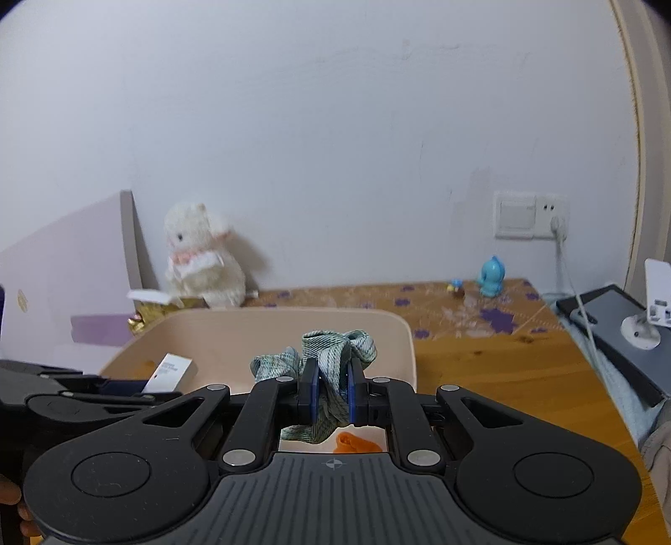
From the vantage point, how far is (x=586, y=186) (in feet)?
1.504

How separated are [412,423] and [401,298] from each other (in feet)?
1.651

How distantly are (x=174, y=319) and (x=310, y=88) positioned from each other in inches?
17.58

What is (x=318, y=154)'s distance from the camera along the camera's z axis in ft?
1.738

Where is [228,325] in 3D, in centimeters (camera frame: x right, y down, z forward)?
(-12.4, 3.6, 35.0)

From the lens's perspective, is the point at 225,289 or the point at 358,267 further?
the point at 358,267

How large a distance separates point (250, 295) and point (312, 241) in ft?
0.580

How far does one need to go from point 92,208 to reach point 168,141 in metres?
0.283

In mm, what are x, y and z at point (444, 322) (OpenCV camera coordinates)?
(173, 44, 474)

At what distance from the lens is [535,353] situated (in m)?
0.368

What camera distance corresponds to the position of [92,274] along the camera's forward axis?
63.8cm

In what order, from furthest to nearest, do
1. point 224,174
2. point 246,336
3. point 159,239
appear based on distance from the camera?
point 159,239 > point 224,174 > point 246,336

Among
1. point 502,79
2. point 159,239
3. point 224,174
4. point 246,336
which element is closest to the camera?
point 246,336

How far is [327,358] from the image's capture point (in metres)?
0.127

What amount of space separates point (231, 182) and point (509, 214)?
54.6cm

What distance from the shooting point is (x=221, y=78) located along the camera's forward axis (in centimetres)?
47.4

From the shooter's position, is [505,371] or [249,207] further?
[249,207]

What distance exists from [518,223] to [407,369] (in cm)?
44.4

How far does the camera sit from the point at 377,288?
2.019 ft

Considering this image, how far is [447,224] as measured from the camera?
21.82 inches

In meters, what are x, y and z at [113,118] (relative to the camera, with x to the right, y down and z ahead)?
(-0.533, -0.425, 0.522)

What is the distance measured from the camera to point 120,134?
0.541m
